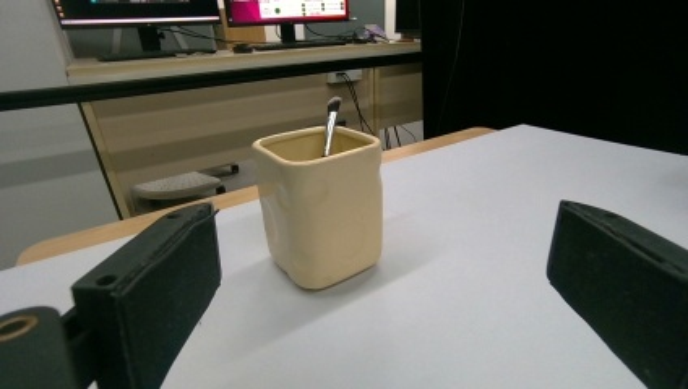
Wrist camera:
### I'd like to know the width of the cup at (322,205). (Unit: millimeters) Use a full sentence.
Edge to edge, the cup at (322,205) spans 95 millimeters.

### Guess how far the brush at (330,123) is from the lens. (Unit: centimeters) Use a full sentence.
The brush at (330,123) is at a depth of 30.4 centimeters.

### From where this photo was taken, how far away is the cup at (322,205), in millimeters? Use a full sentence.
The z-distance from the camera to the cup at (322,205) is 245 millimeters.

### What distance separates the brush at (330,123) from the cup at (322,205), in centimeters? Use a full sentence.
The brush at (330,123) and the cup at (322,205) are 9.0 centimeters apart.

